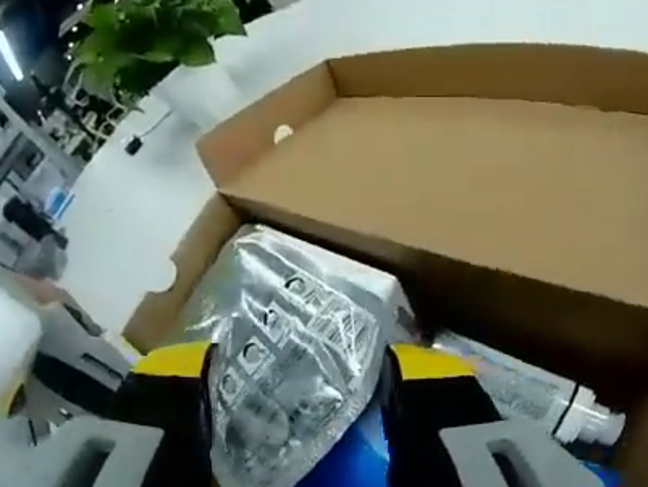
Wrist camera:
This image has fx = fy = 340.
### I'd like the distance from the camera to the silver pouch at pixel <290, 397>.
Approx. 138 mm.

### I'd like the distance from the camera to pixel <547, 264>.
Approx. 102 mm.

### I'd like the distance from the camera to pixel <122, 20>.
Approx. 423 mm.

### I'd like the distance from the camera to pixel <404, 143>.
Approx. 198 mm.

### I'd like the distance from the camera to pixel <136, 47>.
Approx. 450 mm.

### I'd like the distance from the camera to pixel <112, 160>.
Approx. 1000 mm.

